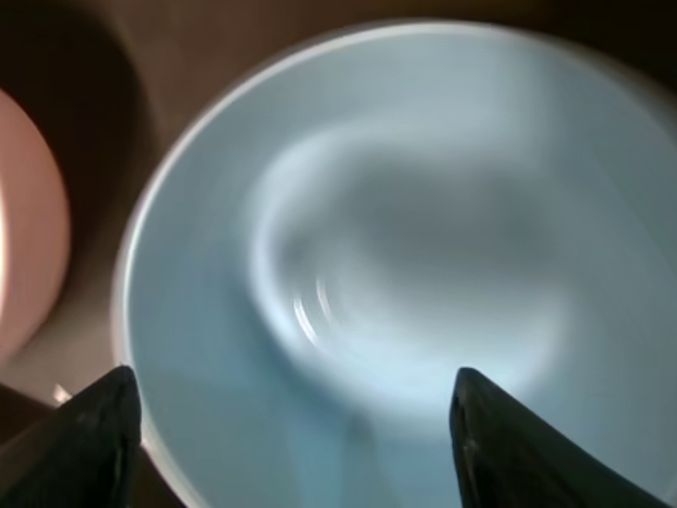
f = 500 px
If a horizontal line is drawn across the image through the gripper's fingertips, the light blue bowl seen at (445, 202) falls above it.
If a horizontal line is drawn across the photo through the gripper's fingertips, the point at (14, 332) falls above it.
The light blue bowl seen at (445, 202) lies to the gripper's right.
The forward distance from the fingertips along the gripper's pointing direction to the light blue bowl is 0.060 m.
